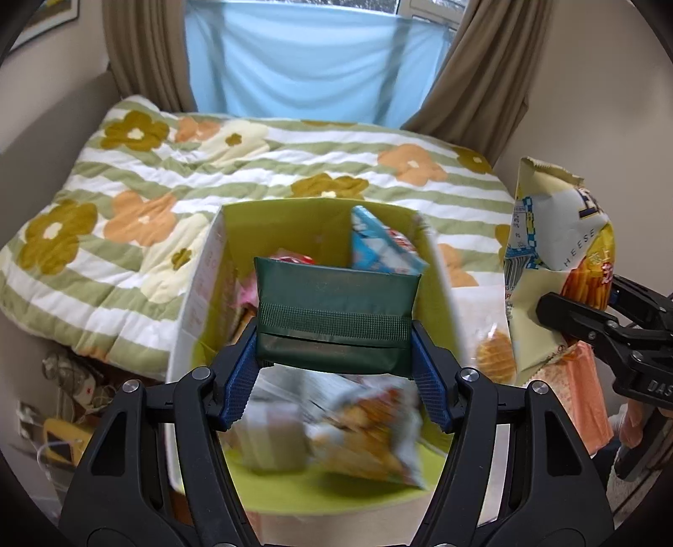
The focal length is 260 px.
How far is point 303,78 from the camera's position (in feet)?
3.64

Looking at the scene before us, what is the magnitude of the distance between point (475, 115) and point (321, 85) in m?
0.87

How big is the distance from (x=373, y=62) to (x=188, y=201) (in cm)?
115.1

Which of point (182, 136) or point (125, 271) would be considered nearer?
point (125, 271)

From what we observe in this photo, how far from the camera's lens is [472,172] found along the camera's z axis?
1059 millimetres

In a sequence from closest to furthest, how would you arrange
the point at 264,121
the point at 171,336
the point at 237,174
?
the point at 171,336 < the point at 237,174 < the point at 264,121

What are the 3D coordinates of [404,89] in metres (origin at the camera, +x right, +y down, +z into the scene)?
(0.384, -0.970, 1.180)

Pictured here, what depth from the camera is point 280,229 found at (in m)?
0.32

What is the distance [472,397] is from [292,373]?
19.7cm

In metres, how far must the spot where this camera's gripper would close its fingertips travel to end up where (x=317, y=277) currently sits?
0.04

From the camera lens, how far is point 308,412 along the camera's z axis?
0.597 ft

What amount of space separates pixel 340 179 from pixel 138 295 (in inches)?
28.63

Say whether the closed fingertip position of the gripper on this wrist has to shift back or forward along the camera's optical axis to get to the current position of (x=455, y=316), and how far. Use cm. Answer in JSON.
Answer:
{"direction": "forward", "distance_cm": 10.5}

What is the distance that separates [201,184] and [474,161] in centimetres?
126.1

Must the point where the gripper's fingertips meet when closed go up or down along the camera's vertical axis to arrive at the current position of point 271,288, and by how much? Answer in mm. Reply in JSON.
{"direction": "up", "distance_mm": 23}

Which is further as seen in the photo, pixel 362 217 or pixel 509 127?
pixel 509 127

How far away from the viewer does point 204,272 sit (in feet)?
0.84

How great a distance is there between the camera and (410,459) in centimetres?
15.1

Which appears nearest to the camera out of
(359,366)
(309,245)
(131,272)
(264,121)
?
(359,366)

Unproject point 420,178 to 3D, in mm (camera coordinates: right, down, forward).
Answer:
(334, -331, 952)

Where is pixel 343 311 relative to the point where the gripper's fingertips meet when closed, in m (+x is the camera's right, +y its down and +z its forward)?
(0.003, -0.014, -0.024)

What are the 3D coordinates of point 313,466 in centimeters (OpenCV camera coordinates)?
(-2.5, 22.0, 21.1)

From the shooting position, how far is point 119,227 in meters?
0.55

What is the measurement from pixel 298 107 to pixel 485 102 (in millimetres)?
1044

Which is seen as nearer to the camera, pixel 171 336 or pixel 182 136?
pixel 171 336

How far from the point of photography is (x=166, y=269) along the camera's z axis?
56.2 cm

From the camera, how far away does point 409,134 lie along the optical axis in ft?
3.69
